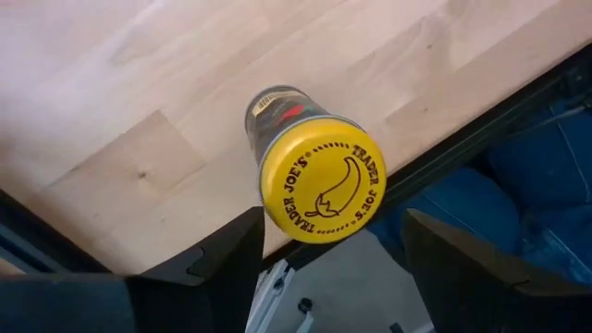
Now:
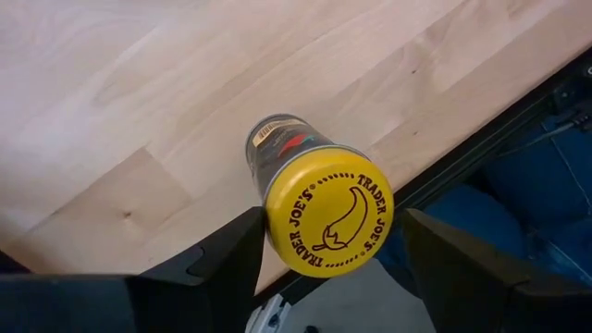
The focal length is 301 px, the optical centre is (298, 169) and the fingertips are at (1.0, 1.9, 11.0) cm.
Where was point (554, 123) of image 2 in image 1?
[564, 106]
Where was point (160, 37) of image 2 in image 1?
out of view
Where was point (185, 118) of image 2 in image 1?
[200, 83]
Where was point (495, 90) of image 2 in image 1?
[509, 70]
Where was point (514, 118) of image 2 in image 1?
[525, 100]
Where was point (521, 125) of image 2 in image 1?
[531, 107]
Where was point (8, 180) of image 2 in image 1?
[27, 134]
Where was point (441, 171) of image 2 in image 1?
[449, 149]
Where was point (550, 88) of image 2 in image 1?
[564, 71]
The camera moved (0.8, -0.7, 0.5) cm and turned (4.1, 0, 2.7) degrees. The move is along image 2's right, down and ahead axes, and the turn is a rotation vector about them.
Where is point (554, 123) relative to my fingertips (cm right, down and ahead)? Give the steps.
Same point in image 1: (564, 106)
Lens distortion: small
Corrected for the turn = (564, 106) rotated by (-4.1, 0, -2.7) degrees = (558, 116)
Shift in y = 116 − 123 = -7 px, too small to triangulate
Estimated depth ≈ 24.1 cm
Right of the camera ≈ 20.8 cm
Down from the camera ≈ -3.8 cm
From the fingertips = (right, down, depth) − fingertips = (20.8, -3.8, 24.1) − (1.0, 1.9, 11.0) = (19.8, -5.7, 13.1) cm
Would the fingertips close on that exact spot? no
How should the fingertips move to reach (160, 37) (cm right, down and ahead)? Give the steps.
Same point in image 1: out of view, so can't triangulate
Estimated depth ≈ 17.8 cm
Right of the camera ≈ -8.3 cm
Down from the camera ≈ -7.9 cm
From the fingertips = (right, down, depth) − fingertips = (-8.3, -7.9, 17.8) − (1.0, 1.9, 11.0) = (-9.3, -9.8, 6.8) cm
Would the fingertips close on that exact spot? no
